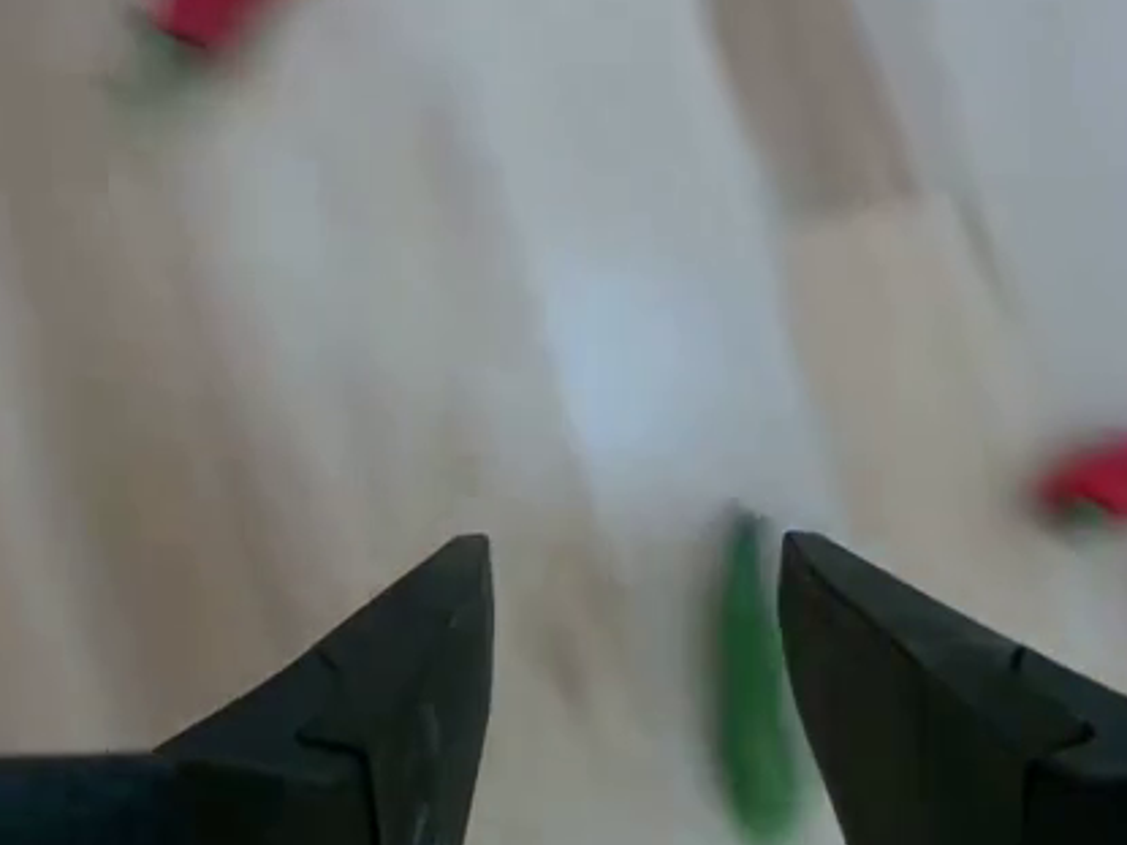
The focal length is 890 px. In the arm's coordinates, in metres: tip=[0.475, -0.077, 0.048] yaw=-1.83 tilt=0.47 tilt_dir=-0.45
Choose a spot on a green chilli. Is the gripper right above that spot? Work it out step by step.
Green chilli: pixel (759, 707)
Going straight down, the gripper lands at: (589, 559)
Offset right in the picture: about 0.029 m
Offset up in the picture: about -0.025 m
Picture right, in the arm's axes = (cos(yaw), sin(yaw)) = (cos(-1.83), sin(-1.83)) = (-0.256, -0.967)
Picture up, in the arm's axes = (-sin(yaw), cos(yaw)) = (0.967, -0.256)
Move = offset right * picture right + offset up * picture up = 0.029 * (-0.256, -0.967) + (-0.025) * (0.967, -0.256) = (-0.032, -0.022) m
New position = tip + move = (0.475, -0.077) + (-0.032, -0.022) = (0.443, -0.099) m
Distance to move = sqrt((-0.032)^2 + (-0.022)^2) = 0.039 m
Lined up (within 0.02 m)? 0.039 >= 0.02, so no
